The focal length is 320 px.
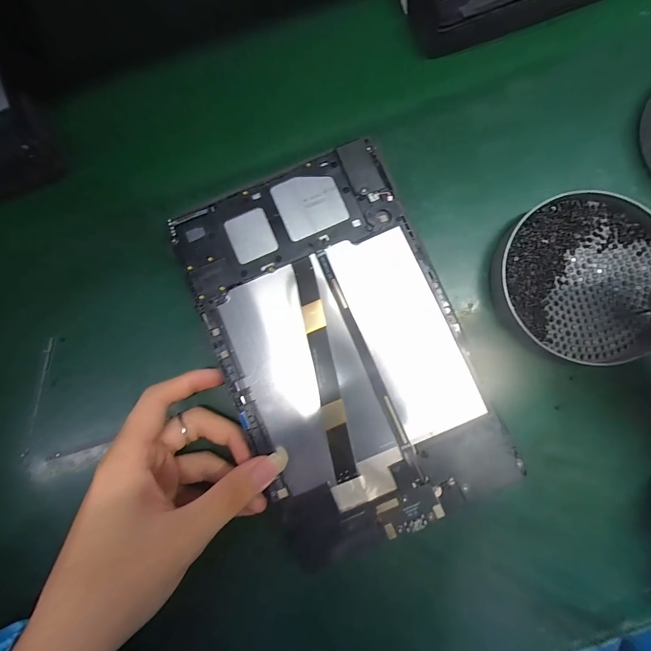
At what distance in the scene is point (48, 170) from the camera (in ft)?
0.824

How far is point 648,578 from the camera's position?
8.29 inches

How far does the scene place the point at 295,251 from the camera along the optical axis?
0.219 metres

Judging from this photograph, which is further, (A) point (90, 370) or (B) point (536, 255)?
(A) point (90, 370)

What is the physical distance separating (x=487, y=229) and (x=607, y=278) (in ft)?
0.281

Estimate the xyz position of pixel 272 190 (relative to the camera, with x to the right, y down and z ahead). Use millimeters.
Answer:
(-37, -93, 224)

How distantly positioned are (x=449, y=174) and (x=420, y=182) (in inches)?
0.94

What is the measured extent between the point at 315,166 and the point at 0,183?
241 millimetres

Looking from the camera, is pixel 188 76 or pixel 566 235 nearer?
pixel 566 235

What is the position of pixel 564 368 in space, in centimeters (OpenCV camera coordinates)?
(16.4, 2.9, 22.3)

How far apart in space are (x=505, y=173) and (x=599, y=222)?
0.239 feet

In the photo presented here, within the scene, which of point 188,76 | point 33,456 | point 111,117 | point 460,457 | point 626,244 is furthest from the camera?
point 188,76

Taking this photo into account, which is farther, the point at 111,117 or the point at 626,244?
the point at 111,117

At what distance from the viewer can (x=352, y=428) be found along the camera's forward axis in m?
0.208

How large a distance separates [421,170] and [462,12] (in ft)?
0.388

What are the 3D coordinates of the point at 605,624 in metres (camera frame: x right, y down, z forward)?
(0.183, 0.195, 0.212)

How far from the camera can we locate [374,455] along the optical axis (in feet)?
0.673

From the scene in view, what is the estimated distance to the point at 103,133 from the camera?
33.9 cm

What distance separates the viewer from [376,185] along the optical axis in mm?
218

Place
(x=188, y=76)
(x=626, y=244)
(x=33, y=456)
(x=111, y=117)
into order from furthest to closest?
(x=188, y=76) > (x=111, y=117) > (x=33, y=456) > (x=626, y=244)

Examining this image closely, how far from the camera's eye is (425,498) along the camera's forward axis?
0.199 metres

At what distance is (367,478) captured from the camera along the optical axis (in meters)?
0.203

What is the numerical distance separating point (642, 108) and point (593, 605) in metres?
0.354
